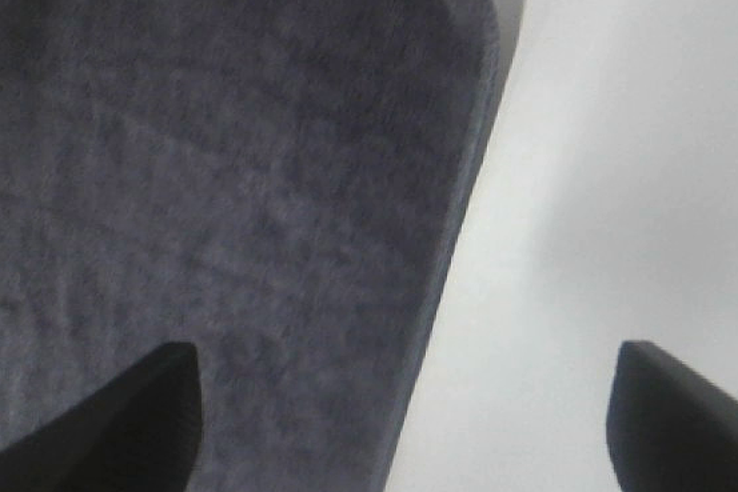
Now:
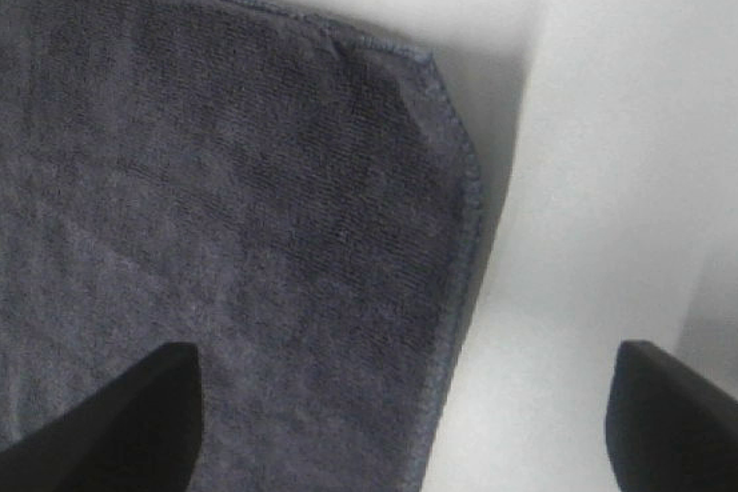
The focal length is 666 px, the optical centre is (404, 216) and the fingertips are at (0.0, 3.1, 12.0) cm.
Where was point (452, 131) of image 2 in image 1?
[480, 2]
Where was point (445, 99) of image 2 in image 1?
out of view
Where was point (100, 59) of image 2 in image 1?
out of view
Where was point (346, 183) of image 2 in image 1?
[387, 59]
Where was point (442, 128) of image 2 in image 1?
[471, 2]
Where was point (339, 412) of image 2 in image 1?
[379, 241]
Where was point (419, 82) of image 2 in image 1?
out of view
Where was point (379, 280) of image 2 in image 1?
[413, 133]
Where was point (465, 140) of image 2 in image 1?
[489, 9]
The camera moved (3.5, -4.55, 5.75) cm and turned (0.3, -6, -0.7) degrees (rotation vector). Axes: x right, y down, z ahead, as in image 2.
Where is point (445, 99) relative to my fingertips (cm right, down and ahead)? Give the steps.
In image 1: out of view, so can't triangulate
Depth ≈ 15.7 cm
Right of the camera = (x - centre x) * depth / focal length = (445 - 404) * 15.7 / 666 = 1.0 cm
Down from the camera = (y - centre y) * depth / focal length = (99 - 216) * 15.7 / 666 = -2.8 cm
From the fingertips = (right, down, depth) - fingertips = (1.0, -2.8, 15.7) - (0.0, 3.1, 12.0) = (1.0, -5.9, 3.7) cm
Between the fingers? no
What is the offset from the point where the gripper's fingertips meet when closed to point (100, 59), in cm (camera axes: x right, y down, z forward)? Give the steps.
In image 1: out of view, so can't triangulate
Depth ≈ 22.9 cm
Right of the camera ≈ -10.3 cm
Down from the camera ≈ -5.4 cm
From the fingertips = (right, down, depth) - fingertips = (-10.3, -5.4, 22.9) - (0.0, 3.1, 12.0) = (-10.3, -8.5, 10.9) cm
Between the fingers? no
